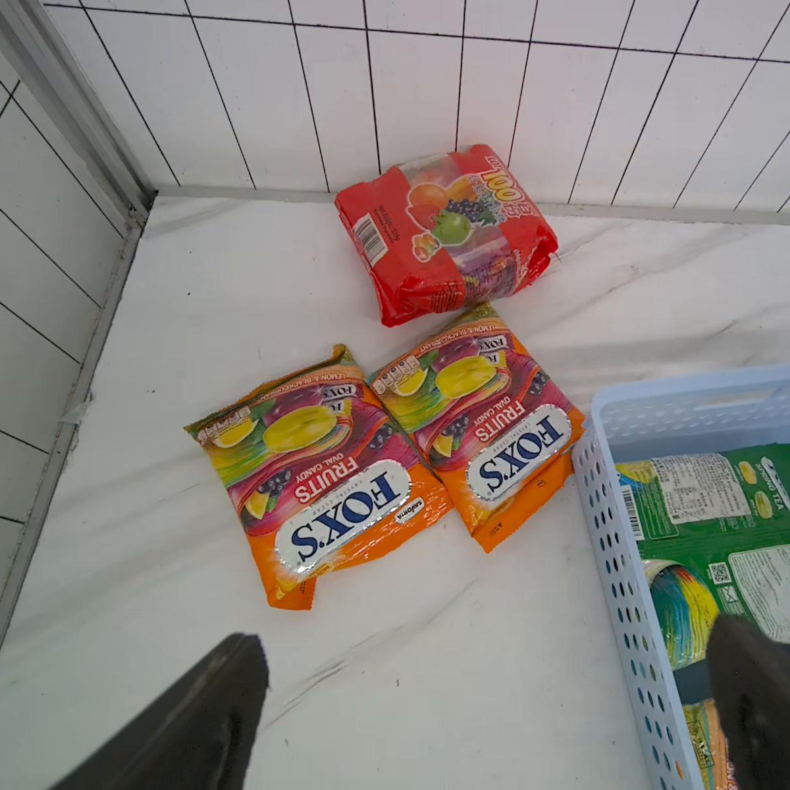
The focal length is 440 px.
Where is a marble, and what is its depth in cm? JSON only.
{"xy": [446, 673], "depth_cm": 29.6}
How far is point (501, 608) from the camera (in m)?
0.32
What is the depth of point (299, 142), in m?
0.42
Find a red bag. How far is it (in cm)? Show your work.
Location: (449, 232)
Edges: (366, 264), (530, 199)
Apparent size = sqrt((530 - 366)^2 + (264 - 199)^2) = 176 px
Real size ≈ 15.1 cm
Depth = focal length * real size / apparent size = 440 * 15.1 / 176 = 37.8 cm
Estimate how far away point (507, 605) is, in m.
0.32
